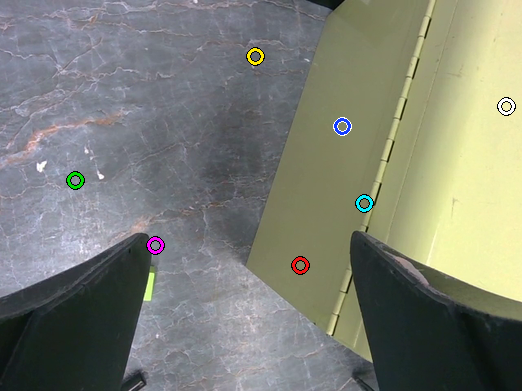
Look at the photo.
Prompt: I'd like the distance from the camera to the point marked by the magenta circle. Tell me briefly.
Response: 13 inches, roughly.

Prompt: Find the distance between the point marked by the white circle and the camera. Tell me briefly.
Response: Roughly 7 inches from the viewpoint.

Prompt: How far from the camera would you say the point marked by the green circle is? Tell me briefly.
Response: Estimated at 12 inches.

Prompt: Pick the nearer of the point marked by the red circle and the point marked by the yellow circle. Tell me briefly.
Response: The point marked by the red circle is closer to the camera.

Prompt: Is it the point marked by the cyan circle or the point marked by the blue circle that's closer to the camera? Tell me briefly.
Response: The point marked by the cyan circle is closest.

